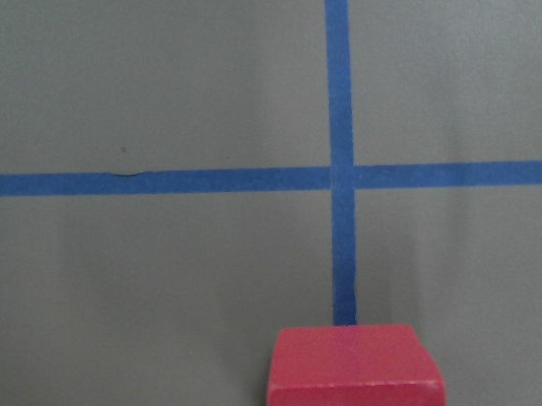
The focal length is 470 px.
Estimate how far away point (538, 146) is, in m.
0.20
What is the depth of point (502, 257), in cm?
19.4
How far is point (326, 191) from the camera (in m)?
0.20
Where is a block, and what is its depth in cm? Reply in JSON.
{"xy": [345, 384], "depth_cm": 13.4}
